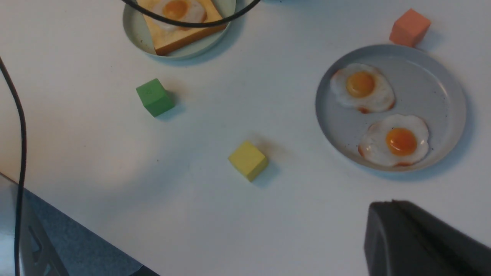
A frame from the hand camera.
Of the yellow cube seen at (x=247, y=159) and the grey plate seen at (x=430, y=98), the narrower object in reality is the yellow cube.
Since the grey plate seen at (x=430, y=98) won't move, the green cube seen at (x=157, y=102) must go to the right in the image to meet it.
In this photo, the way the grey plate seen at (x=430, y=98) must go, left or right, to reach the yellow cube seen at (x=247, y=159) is left.
